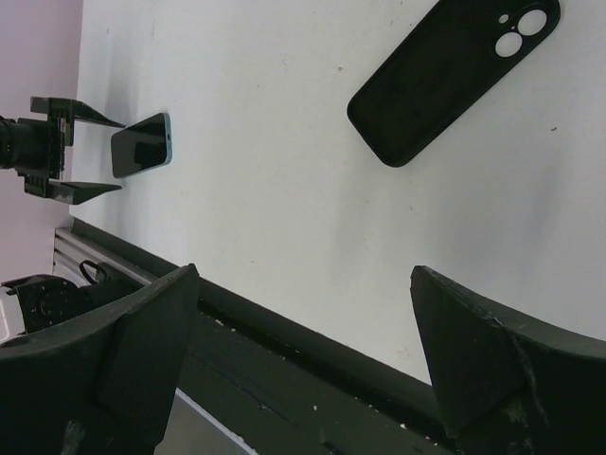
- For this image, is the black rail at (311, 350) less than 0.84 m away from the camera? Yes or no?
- Yes.
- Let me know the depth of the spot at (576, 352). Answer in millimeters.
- 65 mm.
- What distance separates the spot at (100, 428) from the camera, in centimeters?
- 8.0 cm.
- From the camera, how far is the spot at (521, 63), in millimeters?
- 248 mm.
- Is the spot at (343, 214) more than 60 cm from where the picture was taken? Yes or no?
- No.
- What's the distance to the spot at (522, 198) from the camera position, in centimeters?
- 25.0 cm.
